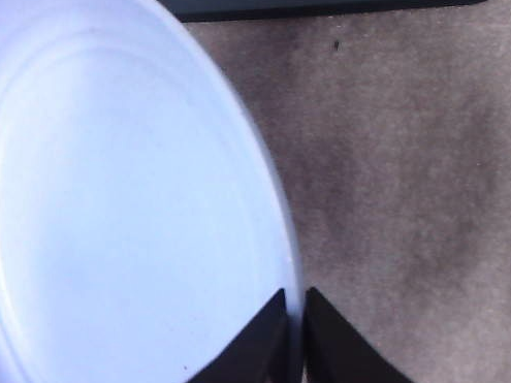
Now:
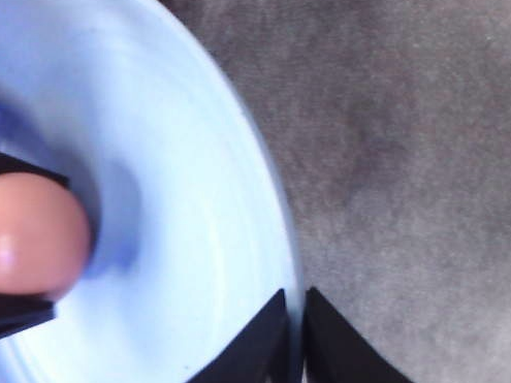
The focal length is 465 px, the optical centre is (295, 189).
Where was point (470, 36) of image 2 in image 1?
[352, 128]
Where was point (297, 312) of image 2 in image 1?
on the gripper
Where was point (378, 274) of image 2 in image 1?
hidden
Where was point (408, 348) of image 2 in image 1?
out of view
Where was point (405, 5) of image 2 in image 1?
[299, 99]
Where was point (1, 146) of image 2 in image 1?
out of view
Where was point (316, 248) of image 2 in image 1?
hidden
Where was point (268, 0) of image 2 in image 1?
hidden
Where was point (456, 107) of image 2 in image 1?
[344, 188]
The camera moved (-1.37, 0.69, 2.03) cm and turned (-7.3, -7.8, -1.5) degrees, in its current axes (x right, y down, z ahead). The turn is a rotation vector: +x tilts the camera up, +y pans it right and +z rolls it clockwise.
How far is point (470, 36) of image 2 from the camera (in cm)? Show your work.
In image 1: (352, 128)
Lens distortion: small
Corrected for the turn = (352, 128) rotated by (7.3, 7.8, 1.5) degrees = (423, 66)
Parallax in x = 423 − 470 = -47 px
Pixels from centre = 423 − 295 = 128 px
Depth = (focal length × move right − pixels from centre × move ahead) / parallax = (465 × (-1.37) − 128 × 2.03) / (-47) = (-637.05 − 259.84) / (-47) = -896.89 / (-47) = 19.1 cm
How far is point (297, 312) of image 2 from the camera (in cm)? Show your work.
In image 1: it moves with the camera, so can't triangulate
Depth ≈ 10.7 cm
